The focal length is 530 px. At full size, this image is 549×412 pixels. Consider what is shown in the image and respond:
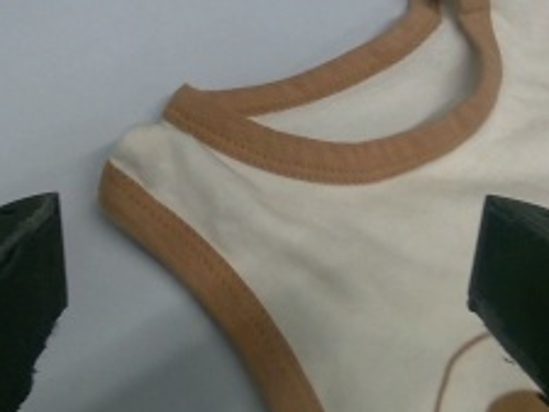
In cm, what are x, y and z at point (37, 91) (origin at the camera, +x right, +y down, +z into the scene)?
(-7.7, -3.7, 16.3)

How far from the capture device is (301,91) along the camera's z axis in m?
0.180

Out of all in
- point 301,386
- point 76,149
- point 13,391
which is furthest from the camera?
point 76,149

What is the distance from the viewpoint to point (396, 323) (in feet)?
0.489

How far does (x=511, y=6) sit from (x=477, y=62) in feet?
0.124

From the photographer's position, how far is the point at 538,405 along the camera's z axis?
0.476ft

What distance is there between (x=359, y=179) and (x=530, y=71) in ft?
0.285

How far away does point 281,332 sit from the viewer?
142 millimetres

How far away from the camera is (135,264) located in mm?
144

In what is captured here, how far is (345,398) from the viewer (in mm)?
138

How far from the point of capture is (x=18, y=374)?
0.241 feet

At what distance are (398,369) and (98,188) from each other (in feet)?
0.308

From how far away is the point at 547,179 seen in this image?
0.181 m

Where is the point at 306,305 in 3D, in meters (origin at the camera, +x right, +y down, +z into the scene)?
(0.008, 0.027, 0.147)

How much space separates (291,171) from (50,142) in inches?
2.93

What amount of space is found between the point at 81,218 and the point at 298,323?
67mm

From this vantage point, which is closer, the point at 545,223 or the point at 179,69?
the point at 545,223

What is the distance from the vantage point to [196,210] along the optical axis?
149mm

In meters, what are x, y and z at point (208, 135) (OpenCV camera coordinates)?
(-0.020, -0.021, 0.159)

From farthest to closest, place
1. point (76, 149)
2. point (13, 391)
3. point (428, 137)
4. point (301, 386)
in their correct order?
1. point (428, 137)
2. point (76, 149)
3. point (301, 386)
4. point (13, 391)

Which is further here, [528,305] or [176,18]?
[176,18]

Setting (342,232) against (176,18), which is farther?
(176,18)

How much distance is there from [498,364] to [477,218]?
0.044 metres
